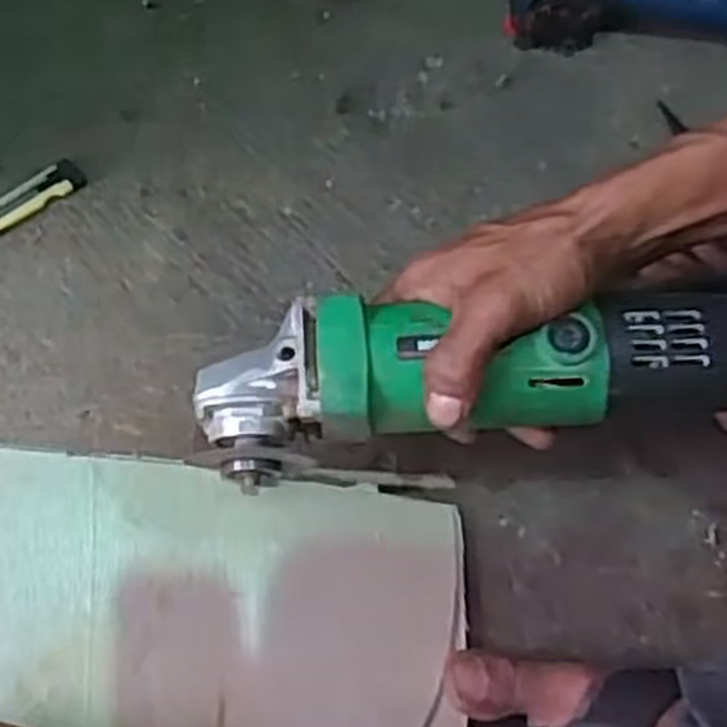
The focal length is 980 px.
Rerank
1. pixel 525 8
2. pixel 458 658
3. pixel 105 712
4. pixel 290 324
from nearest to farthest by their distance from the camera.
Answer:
pixel 105 712, pixel 290 324, pixel 458 658, pixel 525 8

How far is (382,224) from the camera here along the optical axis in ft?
2.10

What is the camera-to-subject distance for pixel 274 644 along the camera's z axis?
48.3cm

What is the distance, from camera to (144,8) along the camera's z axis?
0.66 m

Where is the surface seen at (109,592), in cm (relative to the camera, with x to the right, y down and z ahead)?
(-11.5, 10.4, 43.9)

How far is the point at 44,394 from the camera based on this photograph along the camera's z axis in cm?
55.2

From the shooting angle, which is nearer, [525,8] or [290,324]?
[290,324]

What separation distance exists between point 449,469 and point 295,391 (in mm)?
144

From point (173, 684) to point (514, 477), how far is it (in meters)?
0.24

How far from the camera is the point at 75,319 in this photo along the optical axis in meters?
0.57

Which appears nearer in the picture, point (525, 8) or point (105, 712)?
point (105, 712)

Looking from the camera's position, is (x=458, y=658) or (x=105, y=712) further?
(x=458, y=658)

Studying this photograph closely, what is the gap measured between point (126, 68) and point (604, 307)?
0.35 meters

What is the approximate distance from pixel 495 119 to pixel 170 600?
0.40m

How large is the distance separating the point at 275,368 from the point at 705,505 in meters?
0.29

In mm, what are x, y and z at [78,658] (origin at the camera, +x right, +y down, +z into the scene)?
(-125, 129, 422)

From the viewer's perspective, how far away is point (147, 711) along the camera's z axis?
437mm

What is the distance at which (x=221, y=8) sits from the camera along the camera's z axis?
671 millimetres

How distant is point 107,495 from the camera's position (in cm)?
44.5

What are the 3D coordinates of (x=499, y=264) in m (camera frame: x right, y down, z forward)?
(0.057, -0.045, 0.458)

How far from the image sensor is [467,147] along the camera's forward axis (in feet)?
2.23

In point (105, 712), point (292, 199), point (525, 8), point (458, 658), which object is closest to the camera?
point (105, 712)

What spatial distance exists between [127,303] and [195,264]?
50 mm
